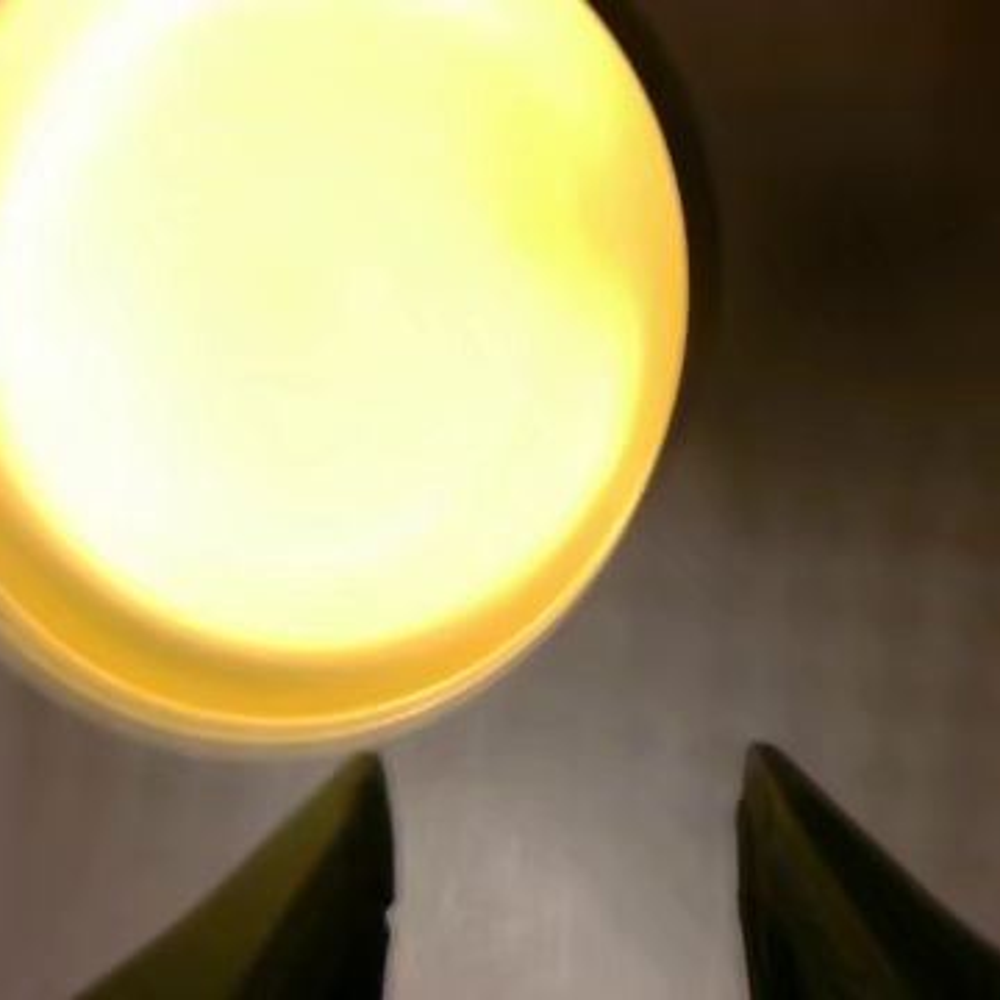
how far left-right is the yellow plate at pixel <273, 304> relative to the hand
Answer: Left by 0.063 metres.
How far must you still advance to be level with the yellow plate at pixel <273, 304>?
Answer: 0.132 metres.
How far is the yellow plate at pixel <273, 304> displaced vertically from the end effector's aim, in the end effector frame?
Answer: Up by 0.026 metres.
